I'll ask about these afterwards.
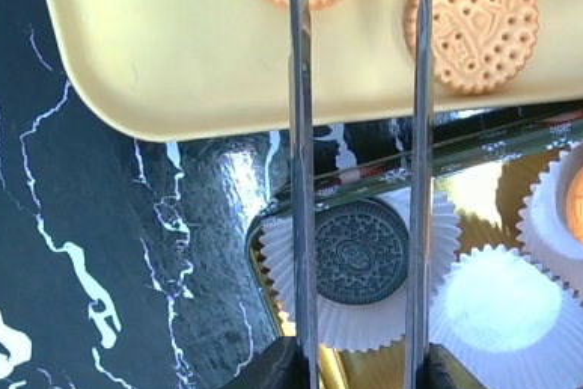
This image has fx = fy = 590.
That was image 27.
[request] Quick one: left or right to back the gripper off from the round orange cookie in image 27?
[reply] left
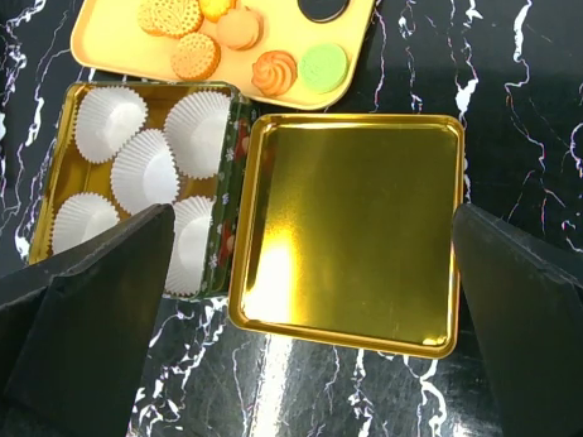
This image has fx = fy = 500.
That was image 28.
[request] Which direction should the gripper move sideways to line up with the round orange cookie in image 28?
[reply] left
